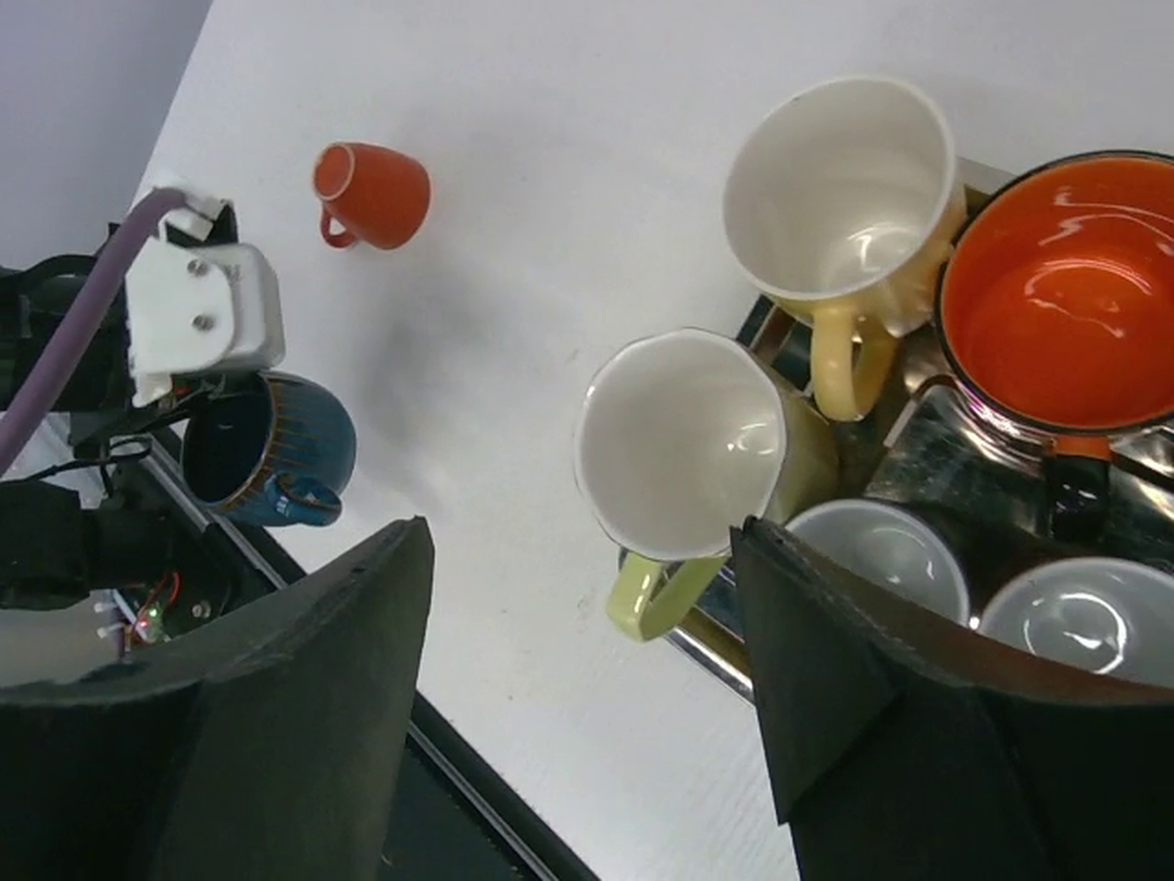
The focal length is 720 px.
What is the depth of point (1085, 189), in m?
0.235
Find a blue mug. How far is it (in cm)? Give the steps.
Pixel: (266, 459)
Opposite edges: (182, 449), (354, 449)
Apparent size = 354 - 182 = 172 px
Actual size: about 8.8 cm
Depth = focal length * actual size / apparent size = 720 * 8.8 / 172 = 36.8 cm
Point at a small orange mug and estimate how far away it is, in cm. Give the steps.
Pixel: (373, 191)
Opposite edges: (318, 196), (430, 196)
Apparent size = 430 - 318 = 112 px
Actual size: about 7.0 cm
Depth = focal length * actual size / apparent size = 720 * 7.0 / 112 = 45.0 cm
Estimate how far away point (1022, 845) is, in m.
0.056
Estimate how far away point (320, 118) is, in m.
0.541
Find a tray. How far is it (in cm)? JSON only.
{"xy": [919, 454], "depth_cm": 31.3}
